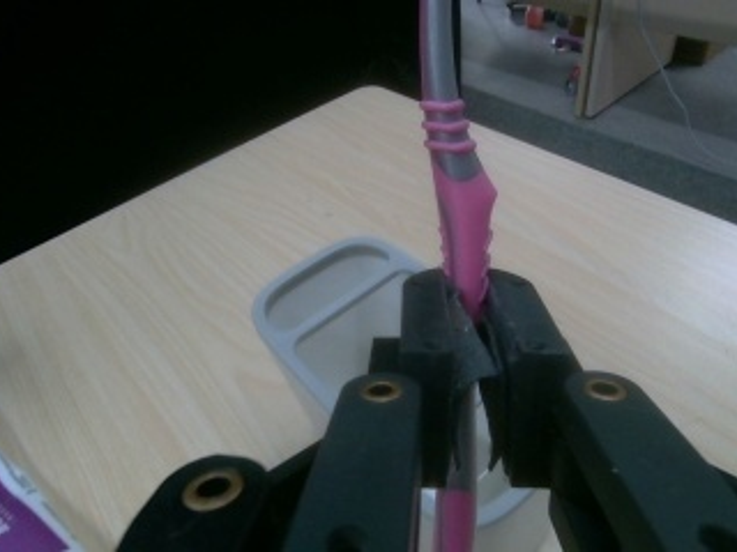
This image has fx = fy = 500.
Prompt: Not the pixel distance, the real one: how far is pixel [90, 387] from the pink handle near [466, 235]? Tell me briefly.
Response: Best guess: 36.3 cm.

Prompt: Not the pixel distance, the real one: how far is pixel [307, 141] from pixel [233, 281]? Tell me briefly.
Response: Best guess: 21.4 cm.

Prompt: Not the pixel distance, the real one: how far is pixel [613, 346] from pixel [588, 37]? Tell me briefly.
Response: Best guess: 154.3 cm.

